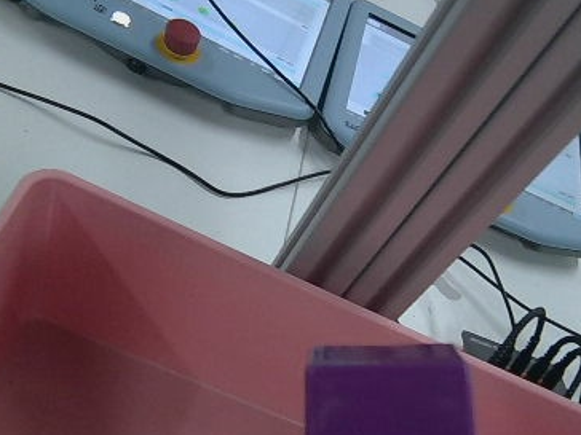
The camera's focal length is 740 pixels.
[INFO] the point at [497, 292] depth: 658 millimetres
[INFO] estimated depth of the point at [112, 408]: 352 millimetres
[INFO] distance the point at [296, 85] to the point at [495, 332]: 280 millimetres
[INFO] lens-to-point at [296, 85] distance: 671 millimetres
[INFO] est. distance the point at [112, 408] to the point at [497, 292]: 409 millimetres
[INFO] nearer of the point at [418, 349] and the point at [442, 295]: The point at [418, 349]
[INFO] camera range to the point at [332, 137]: 656 millimetres
